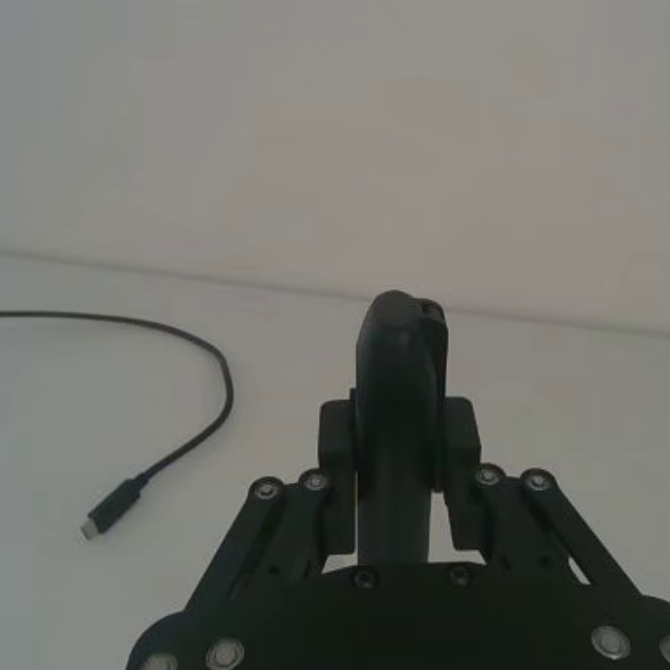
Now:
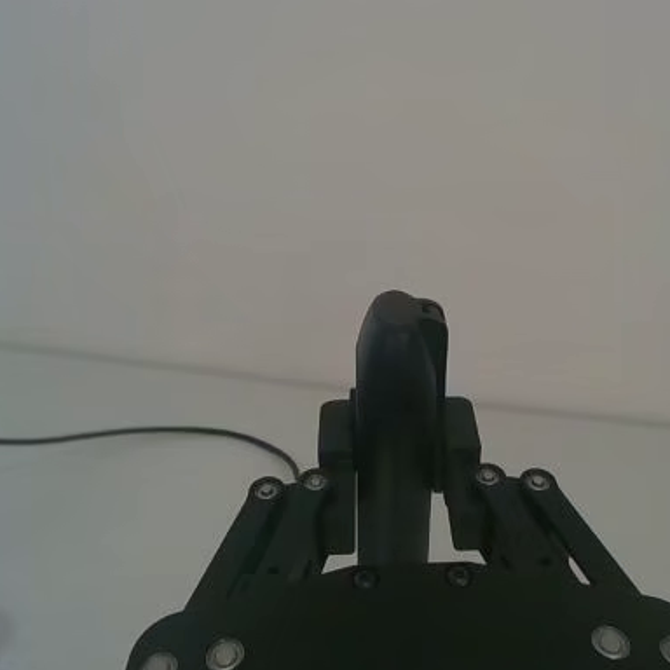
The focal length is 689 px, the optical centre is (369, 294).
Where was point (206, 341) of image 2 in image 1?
[135, 235]
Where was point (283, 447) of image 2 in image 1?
[216, 343]
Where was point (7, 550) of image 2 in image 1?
out of view
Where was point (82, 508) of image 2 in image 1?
out of view
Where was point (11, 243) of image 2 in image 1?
out of view
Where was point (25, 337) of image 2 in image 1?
out of view
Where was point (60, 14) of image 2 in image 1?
out of view
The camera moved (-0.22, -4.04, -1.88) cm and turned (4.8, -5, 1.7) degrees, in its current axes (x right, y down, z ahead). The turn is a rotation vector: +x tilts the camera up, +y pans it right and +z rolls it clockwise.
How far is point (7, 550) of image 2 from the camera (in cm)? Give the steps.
Same point in image 1: out of view, so can't triangulate
Estimated depth ≈ 42.1 cm
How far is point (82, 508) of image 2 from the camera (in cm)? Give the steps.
Same point in image 1: out of view, so can't triangulate
Estimated depth ≈ 45.8 cm
